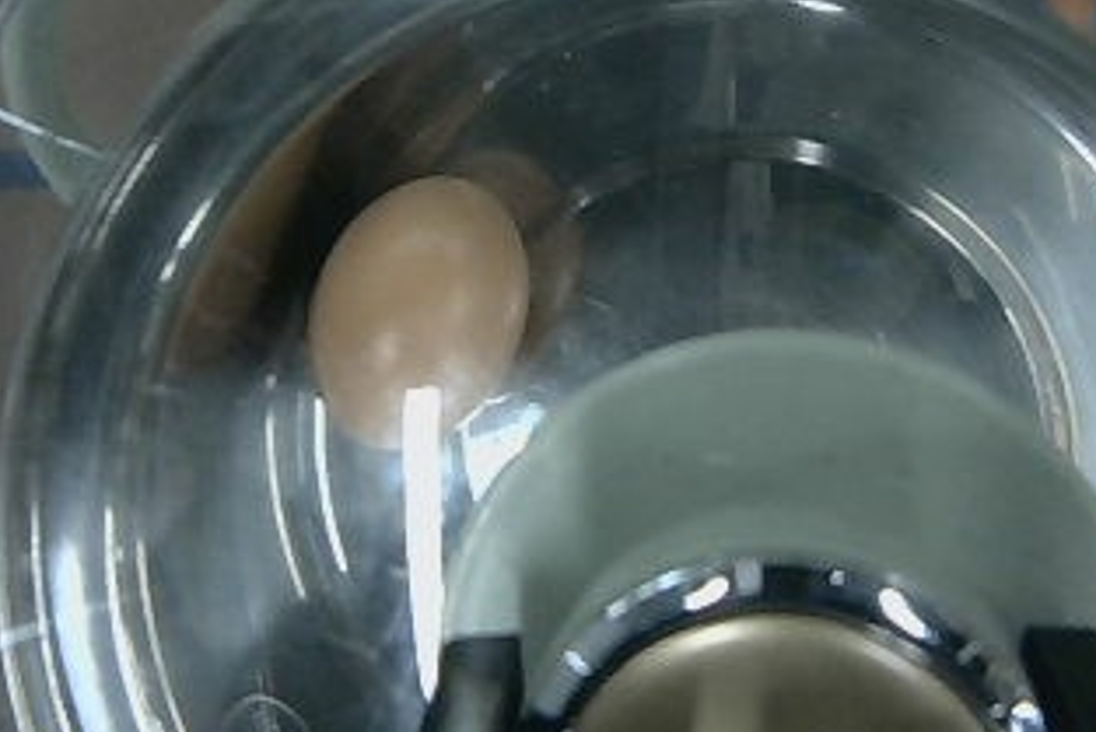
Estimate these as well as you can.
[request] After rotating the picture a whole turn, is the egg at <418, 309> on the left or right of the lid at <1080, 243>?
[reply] left
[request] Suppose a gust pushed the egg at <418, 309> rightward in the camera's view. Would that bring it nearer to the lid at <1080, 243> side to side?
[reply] yes
